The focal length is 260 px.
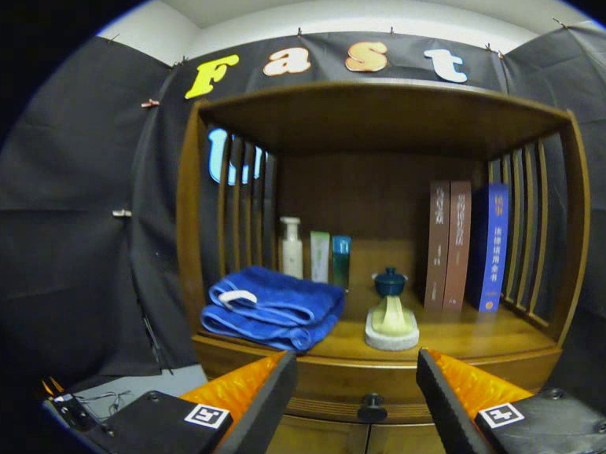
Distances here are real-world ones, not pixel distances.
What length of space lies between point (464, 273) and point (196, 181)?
479 millimetres

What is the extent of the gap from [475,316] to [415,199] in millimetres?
346

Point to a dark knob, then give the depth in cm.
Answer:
[372,407], 22.4 cm

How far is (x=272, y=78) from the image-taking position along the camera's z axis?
104.9cm

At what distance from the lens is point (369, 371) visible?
0.822 feet

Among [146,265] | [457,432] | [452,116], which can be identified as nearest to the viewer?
[457,432]

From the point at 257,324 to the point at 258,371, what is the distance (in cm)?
21.5

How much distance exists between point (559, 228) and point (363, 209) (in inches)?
28.85

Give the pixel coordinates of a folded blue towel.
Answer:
(273, 305)

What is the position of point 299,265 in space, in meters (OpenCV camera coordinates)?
(-0.008, 0.092, 0.546)

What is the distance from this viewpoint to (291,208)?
660 mm

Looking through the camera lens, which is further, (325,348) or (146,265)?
(146,265)

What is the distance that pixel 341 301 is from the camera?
418mm

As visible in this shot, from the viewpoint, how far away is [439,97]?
0.256 m

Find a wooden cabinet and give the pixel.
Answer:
(376,275)

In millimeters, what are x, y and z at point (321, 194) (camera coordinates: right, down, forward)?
(43, -94, 639)

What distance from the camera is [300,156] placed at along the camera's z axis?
2.133 feet

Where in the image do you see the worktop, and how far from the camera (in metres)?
(471, 333), 0.285 metres

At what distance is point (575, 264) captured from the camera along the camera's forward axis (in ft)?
0.592

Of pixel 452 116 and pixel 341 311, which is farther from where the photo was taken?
pixel 341 311

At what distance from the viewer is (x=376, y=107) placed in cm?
32.1
